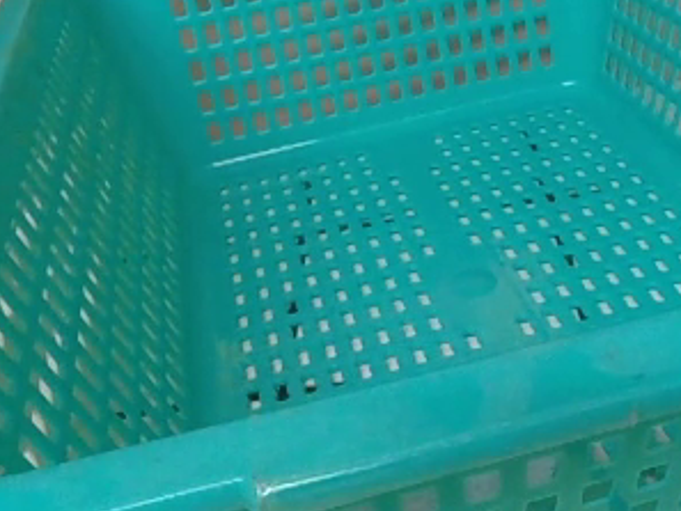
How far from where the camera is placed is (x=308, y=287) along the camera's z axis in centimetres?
33.5

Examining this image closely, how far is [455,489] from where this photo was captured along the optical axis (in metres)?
0.138

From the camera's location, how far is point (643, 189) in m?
0.348

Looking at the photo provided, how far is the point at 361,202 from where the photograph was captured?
383 millimetres

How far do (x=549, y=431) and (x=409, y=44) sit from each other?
337 mm

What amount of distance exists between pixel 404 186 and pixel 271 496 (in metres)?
0.287

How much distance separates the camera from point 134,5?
1.325 feet

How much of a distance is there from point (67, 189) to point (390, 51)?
20.4cm

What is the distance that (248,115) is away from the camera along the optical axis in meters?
0.427

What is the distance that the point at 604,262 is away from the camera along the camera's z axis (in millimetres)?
312

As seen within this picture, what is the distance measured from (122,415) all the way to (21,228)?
4.9cm

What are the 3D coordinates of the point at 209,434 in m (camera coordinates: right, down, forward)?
(-0.017, 0.023, 0.116)

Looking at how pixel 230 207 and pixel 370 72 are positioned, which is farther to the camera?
pixel 370 72

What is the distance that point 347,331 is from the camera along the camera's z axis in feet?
1.012

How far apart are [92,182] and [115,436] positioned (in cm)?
10.3

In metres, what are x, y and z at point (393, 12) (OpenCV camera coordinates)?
(0.025, -0.107, 0.421)

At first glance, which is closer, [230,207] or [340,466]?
[340,466]

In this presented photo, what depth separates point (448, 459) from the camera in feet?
0.361

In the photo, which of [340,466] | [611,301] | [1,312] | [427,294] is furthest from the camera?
[427,294]

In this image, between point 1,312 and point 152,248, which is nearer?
point 1,312

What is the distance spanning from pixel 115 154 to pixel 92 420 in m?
0.148

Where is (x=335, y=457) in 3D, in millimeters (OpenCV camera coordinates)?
(-1, 25, 110)

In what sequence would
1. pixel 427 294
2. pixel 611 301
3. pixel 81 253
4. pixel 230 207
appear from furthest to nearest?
pixel 230 207, pixel 427 294, pixel 611 301, pixel 81 253
